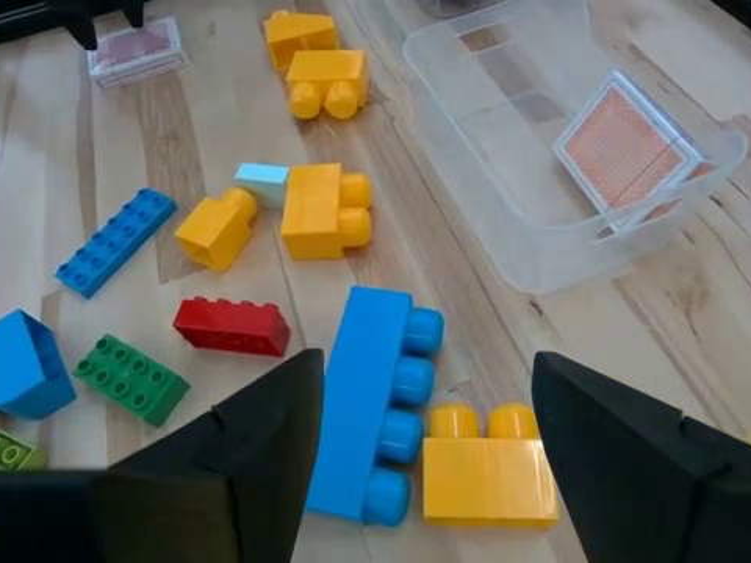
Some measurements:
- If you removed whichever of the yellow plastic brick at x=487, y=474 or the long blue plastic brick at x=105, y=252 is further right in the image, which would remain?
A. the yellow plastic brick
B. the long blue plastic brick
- B
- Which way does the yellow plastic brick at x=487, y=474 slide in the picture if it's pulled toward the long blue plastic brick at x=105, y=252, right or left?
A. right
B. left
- B
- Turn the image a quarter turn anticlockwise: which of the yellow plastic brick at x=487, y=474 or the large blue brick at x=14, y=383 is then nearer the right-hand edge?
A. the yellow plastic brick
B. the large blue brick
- A
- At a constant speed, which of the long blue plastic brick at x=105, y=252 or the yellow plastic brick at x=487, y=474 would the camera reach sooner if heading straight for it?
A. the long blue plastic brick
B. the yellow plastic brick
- B
